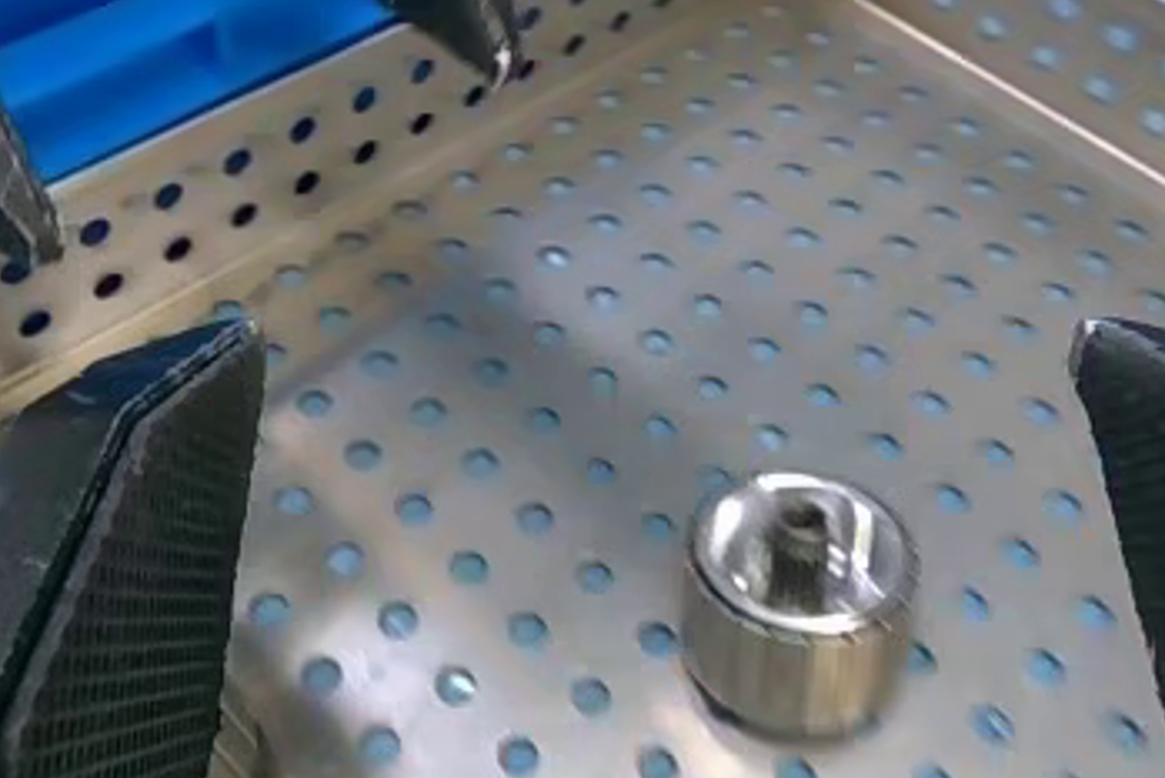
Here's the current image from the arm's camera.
**Question:** Can you estimate how wide the roller @ x=792, y=589 actually is (m)? Tell me briefly.
**Answer:** 0.033 meters

**Question:** From this vantage point, how far off is the roller @ x=792, y=589 (m)? Tell me briefly.
**Answer:** Around 0.196 meters.

